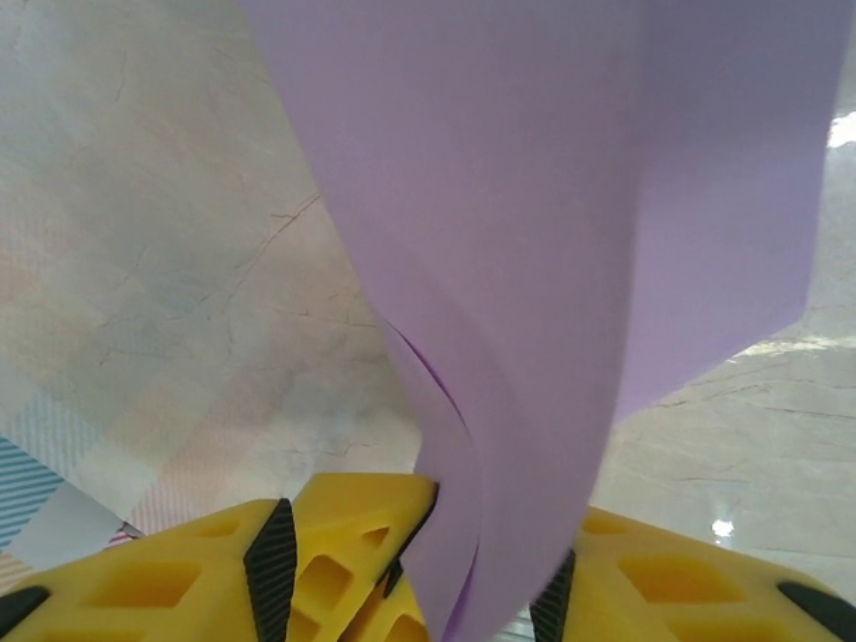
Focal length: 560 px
**Question:** What is the forward (approach-axis) distance from the jaw tips to the paper at <569, 167> in millimeters? Digits only.
**Answer:** 35

**Question:** is it lined up with the paper at <569, 167> within 30 millimetres or not
**Answer:** No

